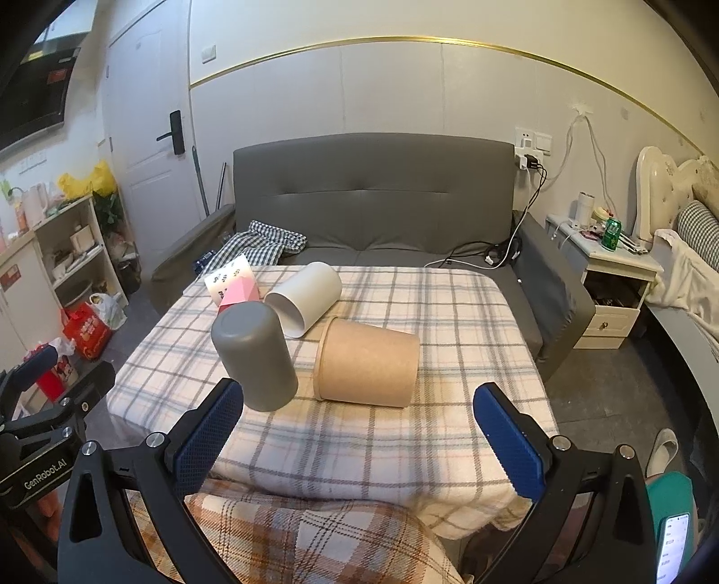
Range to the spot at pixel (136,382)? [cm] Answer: approx. 28.1 cm
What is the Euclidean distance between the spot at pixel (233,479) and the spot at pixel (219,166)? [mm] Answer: approx. 1354 mm
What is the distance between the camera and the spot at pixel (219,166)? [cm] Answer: approx. 111.2 cm
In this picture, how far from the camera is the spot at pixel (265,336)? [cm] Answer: approx. 22.6 cm
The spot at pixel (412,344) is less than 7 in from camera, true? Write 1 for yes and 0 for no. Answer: 0
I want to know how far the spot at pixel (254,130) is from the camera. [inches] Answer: approx. 39.1 in
